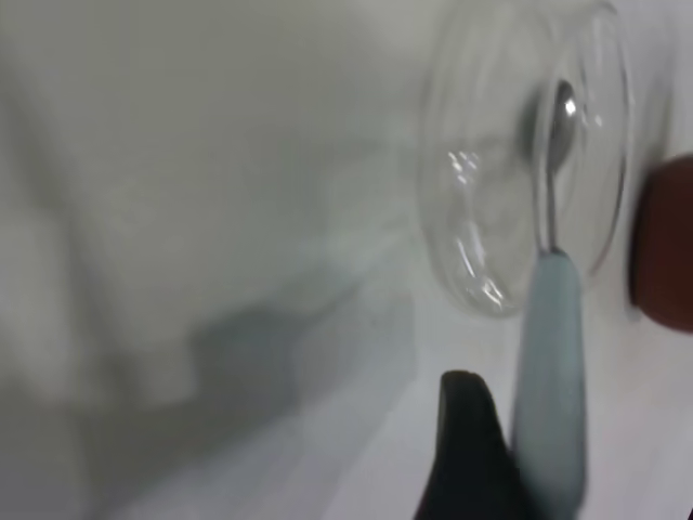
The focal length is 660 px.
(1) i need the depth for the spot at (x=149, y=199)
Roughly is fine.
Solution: About 10 centimetres.
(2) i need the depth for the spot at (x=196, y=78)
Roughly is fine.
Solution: About 10 centimetres.
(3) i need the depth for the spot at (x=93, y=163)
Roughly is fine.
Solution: About 9 centimetres.
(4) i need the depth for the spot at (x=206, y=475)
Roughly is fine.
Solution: About 11 centimetres.
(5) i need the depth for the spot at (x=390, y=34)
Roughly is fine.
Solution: About 14 centimetres.
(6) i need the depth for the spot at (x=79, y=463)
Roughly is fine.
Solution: About 9 centimetres.
